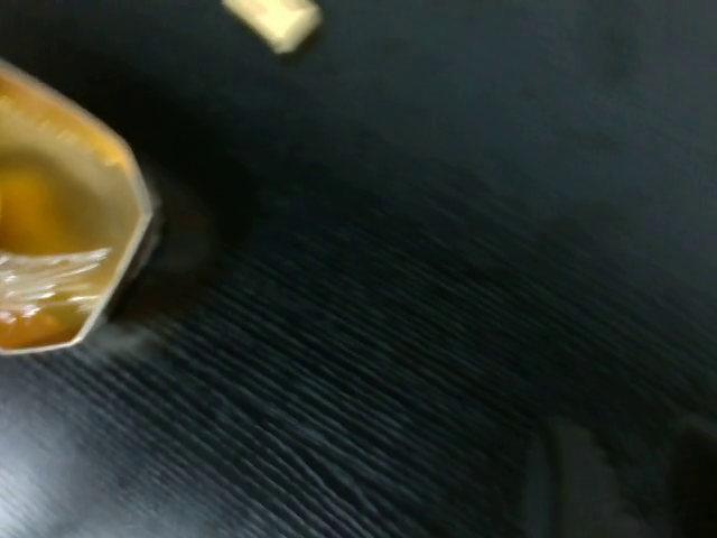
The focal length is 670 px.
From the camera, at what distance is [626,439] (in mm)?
272

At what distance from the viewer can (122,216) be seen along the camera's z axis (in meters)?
0.285

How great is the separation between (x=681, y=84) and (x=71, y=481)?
0.993 ft

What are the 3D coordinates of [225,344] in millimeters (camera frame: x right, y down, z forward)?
(-51, 28, 278)

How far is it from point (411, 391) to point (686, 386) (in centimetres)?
11.0

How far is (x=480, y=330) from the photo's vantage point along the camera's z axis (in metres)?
0.278

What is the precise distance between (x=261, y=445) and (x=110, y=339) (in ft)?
0.251

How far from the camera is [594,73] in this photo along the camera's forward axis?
28.9 centimetres

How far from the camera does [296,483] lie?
27.4cm

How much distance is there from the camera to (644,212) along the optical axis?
0.281 m

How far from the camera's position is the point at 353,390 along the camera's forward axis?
0.904ft

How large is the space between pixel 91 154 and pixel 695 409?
26.9 centimetres

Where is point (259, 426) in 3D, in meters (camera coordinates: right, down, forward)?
(-0.037, 0.061, 0.275)

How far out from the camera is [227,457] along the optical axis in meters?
0.275
